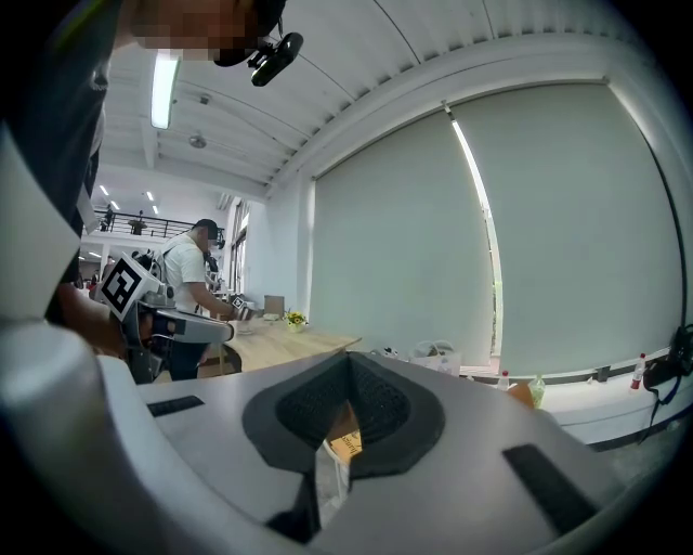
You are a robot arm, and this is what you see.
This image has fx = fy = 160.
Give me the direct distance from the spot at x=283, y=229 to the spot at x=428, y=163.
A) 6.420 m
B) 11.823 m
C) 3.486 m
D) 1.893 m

D)

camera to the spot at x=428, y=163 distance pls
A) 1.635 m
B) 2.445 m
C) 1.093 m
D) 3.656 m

C)

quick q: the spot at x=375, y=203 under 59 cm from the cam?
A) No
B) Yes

A)

